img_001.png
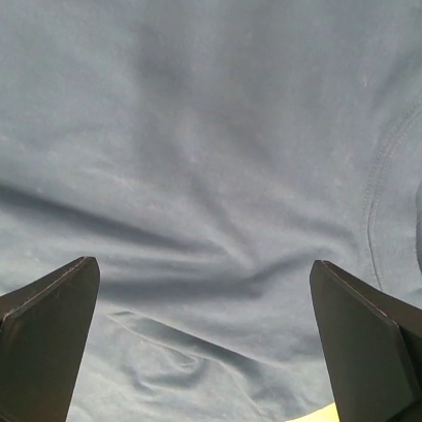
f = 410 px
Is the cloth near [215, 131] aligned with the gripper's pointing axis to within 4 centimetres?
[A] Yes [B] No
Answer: A
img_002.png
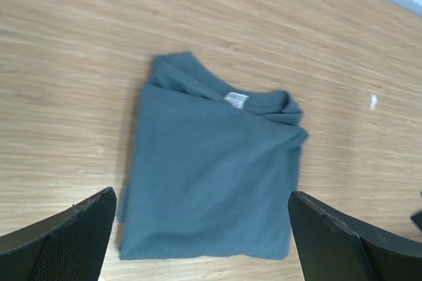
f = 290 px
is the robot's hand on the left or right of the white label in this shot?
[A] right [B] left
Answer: B
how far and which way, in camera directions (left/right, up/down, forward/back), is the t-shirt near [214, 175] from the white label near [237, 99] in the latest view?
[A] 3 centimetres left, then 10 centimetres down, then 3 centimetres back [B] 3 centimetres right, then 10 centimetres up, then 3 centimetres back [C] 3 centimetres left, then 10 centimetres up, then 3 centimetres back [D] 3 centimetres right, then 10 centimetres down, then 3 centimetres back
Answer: A
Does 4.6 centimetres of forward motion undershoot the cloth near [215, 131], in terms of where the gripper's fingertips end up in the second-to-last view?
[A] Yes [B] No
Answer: A
